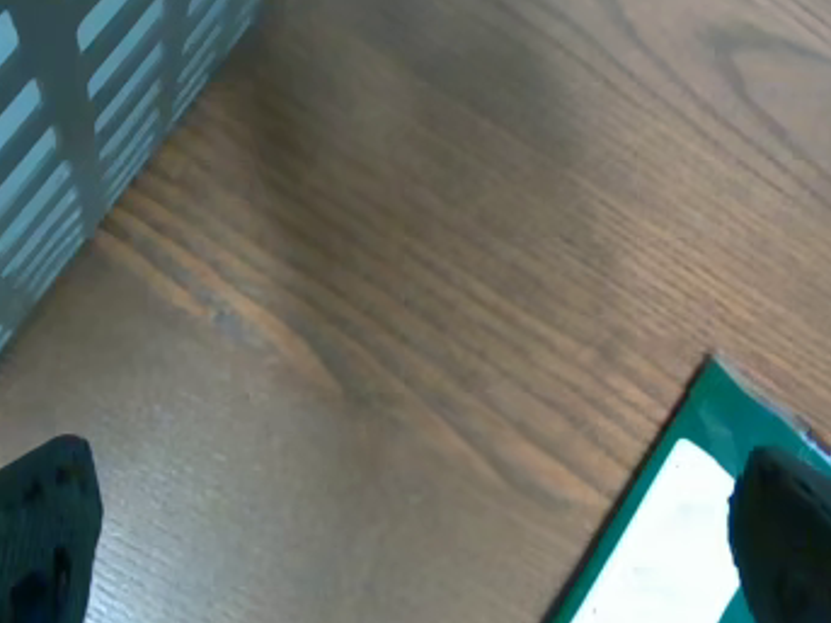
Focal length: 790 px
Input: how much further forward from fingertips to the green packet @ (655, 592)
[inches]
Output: about 5.9 inches
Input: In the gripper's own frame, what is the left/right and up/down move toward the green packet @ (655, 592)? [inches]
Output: 4.0 inches right; 8.3 inches down
